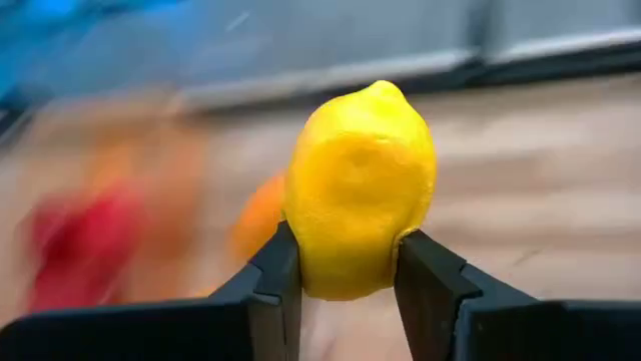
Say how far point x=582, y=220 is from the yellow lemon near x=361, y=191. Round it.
The distance of point x=582, y=220 from the yellow lemon near x=361, y=191 is about 25 centimeters.

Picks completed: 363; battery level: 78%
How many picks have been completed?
363 picks

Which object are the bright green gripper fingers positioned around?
The gripper fingers are black rather than bright green, and they are positioned around a yellow, lemon-like object.

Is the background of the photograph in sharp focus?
No, it is blurred.

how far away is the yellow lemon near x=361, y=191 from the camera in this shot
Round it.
From where the picture was taken, the yellow lemon near x=361, y=191 is about 9 centimeters away.

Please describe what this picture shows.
A yellow, lemon-like object is held between two dark gripper fingers, with blurred orange and red shapes on a pale surface behind it.

